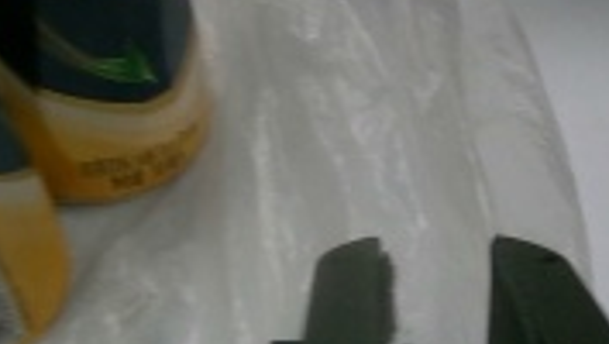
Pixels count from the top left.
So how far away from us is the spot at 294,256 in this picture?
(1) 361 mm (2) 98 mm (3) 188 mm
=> 3
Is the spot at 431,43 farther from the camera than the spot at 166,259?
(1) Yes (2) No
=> 1
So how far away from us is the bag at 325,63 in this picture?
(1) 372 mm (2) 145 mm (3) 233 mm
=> 3
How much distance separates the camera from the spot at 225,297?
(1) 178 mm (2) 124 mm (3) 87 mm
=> 1
